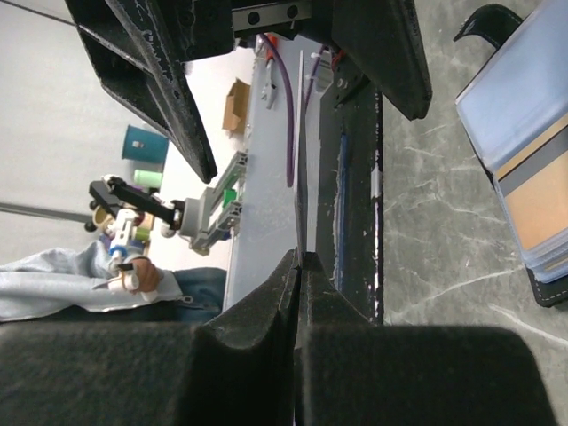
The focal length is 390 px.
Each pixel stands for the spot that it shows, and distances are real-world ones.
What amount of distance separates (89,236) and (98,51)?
2754 mm

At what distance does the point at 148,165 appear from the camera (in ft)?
9.138

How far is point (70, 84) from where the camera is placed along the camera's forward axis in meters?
2.795

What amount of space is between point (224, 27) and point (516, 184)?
16.5 cm

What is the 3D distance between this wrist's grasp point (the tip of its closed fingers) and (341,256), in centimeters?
24.0

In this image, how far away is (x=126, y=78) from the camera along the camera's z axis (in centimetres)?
16.0

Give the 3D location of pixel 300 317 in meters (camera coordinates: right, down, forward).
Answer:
(0.004, 0.023, 0.083)

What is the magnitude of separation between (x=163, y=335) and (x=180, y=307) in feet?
3.767

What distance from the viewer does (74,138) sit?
273.5cm

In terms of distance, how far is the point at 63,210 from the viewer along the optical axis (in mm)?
2619

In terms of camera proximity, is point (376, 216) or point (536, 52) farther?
point (376, 216)

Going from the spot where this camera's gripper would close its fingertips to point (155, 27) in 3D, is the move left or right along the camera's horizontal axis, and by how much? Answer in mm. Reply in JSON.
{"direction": "left", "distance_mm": 46}

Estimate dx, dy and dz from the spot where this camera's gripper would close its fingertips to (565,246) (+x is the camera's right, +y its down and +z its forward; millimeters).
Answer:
(118, -3, 11)

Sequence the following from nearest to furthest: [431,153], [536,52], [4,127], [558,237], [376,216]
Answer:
[558,237] < [536,52] < [431,153] < [376,216] < [4,127]

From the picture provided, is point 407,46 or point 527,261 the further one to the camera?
point 527,261

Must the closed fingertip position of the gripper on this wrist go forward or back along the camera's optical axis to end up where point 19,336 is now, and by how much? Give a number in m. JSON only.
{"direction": "back", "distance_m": 0.114}

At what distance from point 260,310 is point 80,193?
9.569 ft

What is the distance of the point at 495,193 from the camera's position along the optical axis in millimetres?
221

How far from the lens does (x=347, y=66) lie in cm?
43.8

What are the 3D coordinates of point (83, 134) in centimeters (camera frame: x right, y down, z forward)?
(-136.9, -54.0, 275.9)

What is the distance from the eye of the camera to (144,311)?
1.061 metres

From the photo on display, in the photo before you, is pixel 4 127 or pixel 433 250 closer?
pixel 433 250

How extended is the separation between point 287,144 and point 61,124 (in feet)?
8.644

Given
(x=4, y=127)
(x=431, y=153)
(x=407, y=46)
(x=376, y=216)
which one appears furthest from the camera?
(x=4, y=127)

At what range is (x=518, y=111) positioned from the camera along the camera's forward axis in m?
0.202

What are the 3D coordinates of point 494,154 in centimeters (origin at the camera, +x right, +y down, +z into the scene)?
(12.2, -3.4, 21.3)

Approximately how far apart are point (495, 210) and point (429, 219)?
0.188ft
